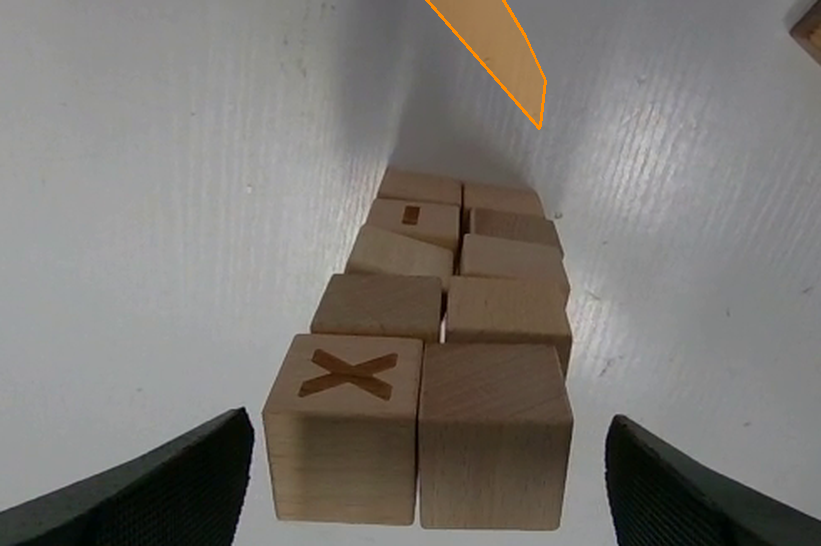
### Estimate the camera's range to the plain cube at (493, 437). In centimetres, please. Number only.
12.9

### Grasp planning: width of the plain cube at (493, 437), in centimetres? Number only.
3.0

